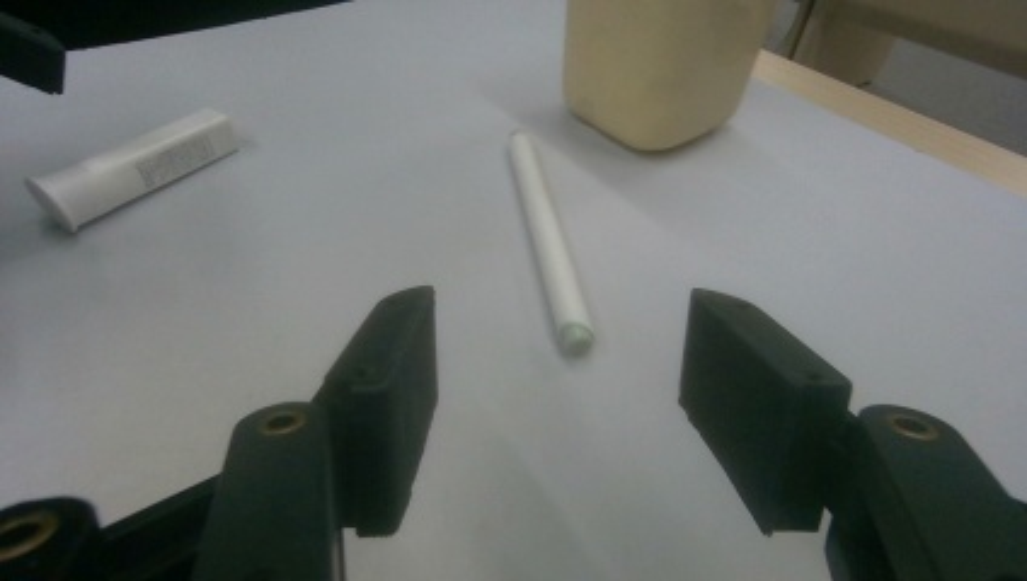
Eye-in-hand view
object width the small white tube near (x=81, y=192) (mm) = 23
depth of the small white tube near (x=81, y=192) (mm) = 231
